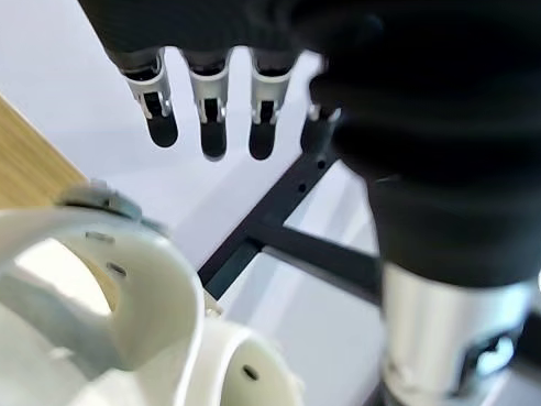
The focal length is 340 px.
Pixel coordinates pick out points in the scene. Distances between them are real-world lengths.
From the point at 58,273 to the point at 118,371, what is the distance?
2.16 inches

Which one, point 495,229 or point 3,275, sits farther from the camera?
point 3,275

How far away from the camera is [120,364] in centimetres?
15.8

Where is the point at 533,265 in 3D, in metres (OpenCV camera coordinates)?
(0.049, 0.012, 0.065)

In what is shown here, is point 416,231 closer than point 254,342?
Yes

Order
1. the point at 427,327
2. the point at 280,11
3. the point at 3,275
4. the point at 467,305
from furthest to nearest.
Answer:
the point at 3,275
the point at 427,327
the point at 467,305
the point at 280,11

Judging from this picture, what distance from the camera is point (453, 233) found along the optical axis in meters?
0.07

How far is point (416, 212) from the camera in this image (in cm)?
6.8

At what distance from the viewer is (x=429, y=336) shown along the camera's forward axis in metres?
0.10

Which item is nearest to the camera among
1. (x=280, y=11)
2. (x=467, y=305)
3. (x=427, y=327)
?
(x=280, y=11)

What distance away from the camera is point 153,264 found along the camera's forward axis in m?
0.14

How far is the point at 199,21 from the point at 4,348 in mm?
149

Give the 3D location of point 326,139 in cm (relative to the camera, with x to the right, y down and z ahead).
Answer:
(2.0, -2.3, 12.6)

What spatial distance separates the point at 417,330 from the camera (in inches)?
4.14

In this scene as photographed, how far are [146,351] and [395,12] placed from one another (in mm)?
158

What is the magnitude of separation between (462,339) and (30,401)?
0.15 meters

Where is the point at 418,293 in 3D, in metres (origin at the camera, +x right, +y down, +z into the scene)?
(0.037, 0.023, 0.087)

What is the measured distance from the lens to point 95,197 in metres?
0.12

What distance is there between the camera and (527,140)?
0.169 ft

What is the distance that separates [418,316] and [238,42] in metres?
0.08

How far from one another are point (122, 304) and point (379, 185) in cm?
14.7

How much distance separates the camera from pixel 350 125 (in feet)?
0.21
